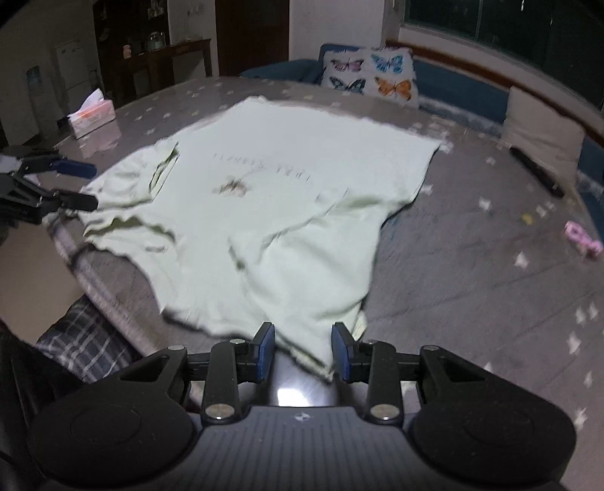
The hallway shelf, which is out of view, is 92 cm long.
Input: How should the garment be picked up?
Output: Pinch a loose edge of the fabric gently and lift it slowly so it doesn't snag or bunch up.
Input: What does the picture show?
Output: A robot gripper is positioned in front of a pale shirt spread out on a grey table in a living space.
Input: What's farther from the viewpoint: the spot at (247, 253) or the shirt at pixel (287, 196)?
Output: The shirt at pixel (287, 196).
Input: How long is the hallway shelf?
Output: The hallway shelf is 92 cm long.
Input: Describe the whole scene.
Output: A pale garment lies partly folded on a grey table with a star pattern, with gripper jaws in the foreground and another gripper at the left. A blue sofa with cushions, one printed with butterflies, sits behind the table. Other items on the table include a tissue box, a dark elongated object and a small pink item.
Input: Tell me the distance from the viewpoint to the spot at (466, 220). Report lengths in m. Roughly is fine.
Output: 0.28 m.
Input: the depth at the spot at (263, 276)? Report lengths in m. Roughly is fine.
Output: 0.21 m.
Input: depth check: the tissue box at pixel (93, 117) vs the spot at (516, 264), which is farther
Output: The tissue box at pixel (93, 117).
